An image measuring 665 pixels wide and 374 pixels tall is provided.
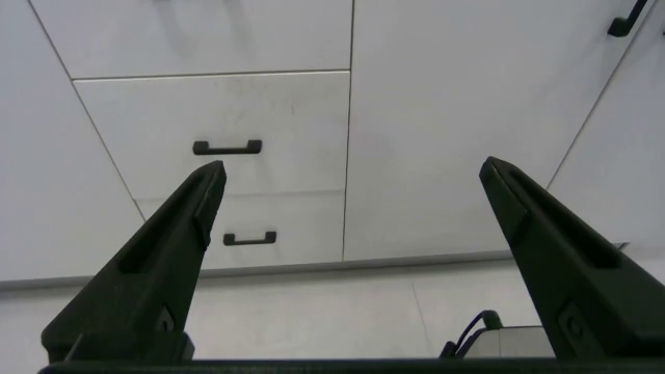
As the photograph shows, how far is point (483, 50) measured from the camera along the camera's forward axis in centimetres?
46.5

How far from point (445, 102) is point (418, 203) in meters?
0.205

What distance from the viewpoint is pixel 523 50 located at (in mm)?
471

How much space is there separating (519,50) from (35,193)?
79.2cm

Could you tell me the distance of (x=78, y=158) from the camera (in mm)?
527

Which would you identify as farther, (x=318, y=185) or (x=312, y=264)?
(x=312, y=264)

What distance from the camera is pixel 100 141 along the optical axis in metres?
0.511

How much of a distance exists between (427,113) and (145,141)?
0.434m

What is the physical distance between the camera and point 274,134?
0.520 meters

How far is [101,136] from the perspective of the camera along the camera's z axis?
1.653 ft

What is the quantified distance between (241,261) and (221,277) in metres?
0.144

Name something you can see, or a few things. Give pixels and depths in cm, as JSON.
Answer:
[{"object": "drawers", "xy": [217, 114], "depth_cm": 49.2}]

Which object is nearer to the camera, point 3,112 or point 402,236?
point 3,112

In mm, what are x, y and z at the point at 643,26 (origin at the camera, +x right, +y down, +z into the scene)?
(429, -230, 469)

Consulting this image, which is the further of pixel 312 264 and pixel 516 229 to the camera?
pixel 312 264

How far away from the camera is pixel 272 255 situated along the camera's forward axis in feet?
2.308

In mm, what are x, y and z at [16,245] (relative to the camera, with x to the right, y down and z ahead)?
(-598, 100, 632)

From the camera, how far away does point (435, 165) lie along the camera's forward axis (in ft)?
1.934
